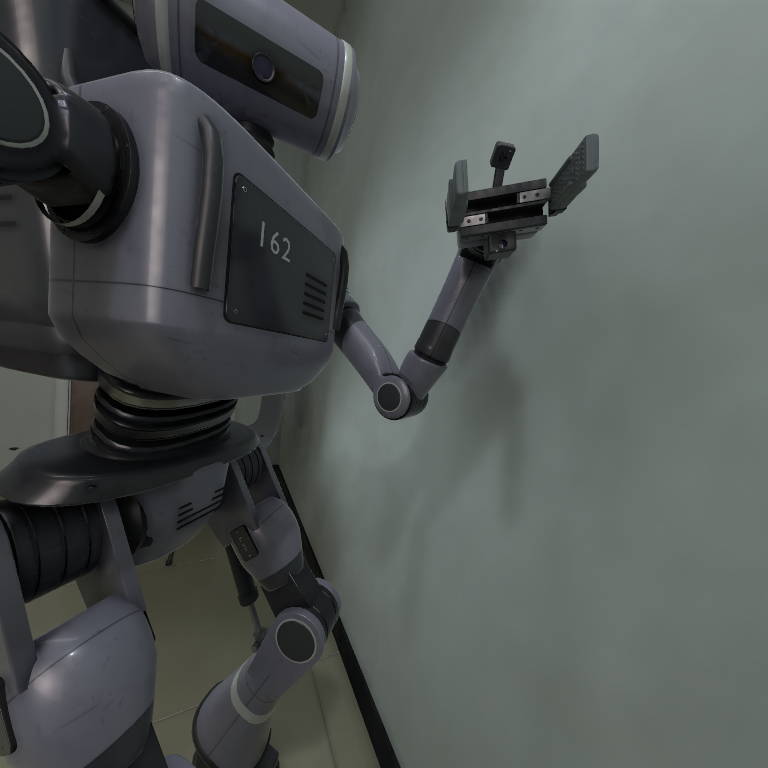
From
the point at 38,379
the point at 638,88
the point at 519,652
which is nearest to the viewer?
the point at 638,88

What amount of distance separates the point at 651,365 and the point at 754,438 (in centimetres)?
9.5

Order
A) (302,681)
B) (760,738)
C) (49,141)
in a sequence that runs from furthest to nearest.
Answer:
(302,681) → (760,738) → (49,141)

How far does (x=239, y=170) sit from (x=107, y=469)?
1.241 ft

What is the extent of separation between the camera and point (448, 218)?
0.33m

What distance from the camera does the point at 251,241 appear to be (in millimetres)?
321

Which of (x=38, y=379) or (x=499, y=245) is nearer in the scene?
(x=499, y=245)

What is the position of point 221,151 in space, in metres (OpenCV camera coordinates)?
(-0.146, -0.209, 0.265)

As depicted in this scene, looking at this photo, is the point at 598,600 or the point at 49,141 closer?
the point at 49,141

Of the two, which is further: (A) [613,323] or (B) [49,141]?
(A) [613,323]

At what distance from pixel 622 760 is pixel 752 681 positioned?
6.92 inches

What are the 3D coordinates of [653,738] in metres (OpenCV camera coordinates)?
(0.265, 0.348, 0.289)

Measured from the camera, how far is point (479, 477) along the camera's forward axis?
50.5 cm

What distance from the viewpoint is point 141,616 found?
36.0 cm

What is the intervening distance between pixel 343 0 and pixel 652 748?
8.465 feet

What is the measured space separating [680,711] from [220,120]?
696 millimetres

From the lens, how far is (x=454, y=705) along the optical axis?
0.52 m

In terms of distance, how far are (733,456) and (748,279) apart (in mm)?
154

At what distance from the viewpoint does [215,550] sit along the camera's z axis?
4.472 feet

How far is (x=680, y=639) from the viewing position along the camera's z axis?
278 millimetres

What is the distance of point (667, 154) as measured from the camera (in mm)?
310

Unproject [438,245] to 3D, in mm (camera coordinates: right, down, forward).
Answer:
(121, -307, 652)

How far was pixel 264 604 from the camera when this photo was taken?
43.58 inches
